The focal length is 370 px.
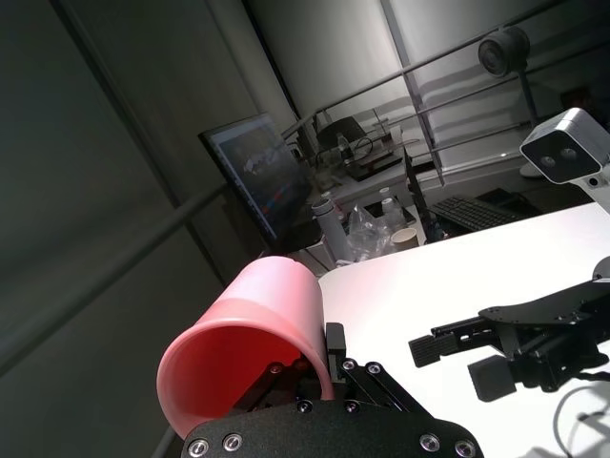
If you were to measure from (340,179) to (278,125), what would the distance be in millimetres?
1277

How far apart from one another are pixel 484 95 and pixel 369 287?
2646 mm

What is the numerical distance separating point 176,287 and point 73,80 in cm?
71.3

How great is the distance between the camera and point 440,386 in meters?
0.433

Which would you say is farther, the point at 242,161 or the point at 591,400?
the point at 242,161

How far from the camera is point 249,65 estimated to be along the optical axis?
2.695m

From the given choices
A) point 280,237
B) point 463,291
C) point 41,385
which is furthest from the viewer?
point 280,237

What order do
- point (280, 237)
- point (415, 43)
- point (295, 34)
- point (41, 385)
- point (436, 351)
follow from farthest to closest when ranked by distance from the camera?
1. point (295, 34)
2. point (415, 43)
3. point (280, 237)
4. point (41, 385)
5. point (436, 351)

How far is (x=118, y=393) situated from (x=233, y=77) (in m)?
2.047

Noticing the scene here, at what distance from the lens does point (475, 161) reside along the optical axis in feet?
9.858

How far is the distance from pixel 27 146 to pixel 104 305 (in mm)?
437

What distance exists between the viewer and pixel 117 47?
1395 millimetres

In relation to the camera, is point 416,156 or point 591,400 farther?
point 416,156

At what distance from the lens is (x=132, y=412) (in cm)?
90.9

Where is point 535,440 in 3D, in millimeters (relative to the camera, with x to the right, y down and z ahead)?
(211, 191, 334)

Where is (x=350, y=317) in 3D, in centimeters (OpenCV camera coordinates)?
(8.3, 15.2, 64.0)

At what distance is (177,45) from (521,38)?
6.535ft

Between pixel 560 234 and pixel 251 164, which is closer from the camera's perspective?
pixel 560 234

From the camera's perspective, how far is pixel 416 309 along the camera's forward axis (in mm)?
576

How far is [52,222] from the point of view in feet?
2.971

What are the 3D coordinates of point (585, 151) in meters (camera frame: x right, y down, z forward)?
(0.186, -0.050, 0.242)

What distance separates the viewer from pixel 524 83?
2.379 metres

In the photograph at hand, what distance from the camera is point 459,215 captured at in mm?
1220
